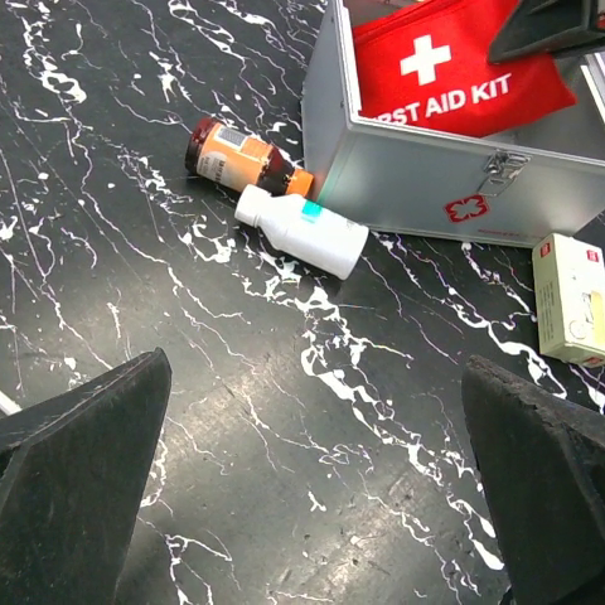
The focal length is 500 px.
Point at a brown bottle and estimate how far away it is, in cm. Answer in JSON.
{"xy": [224, 156], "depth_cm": 37.9}
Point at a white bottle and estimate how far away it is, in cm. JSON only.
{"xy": [300, 227], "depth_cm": 36.5}
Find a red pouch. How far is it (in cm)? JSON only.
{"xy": [426, 76], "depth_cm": 35.8}
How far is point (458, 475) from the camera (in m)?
0.358
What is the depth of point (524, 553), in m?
0.104
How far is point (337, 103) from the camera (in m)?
0.355
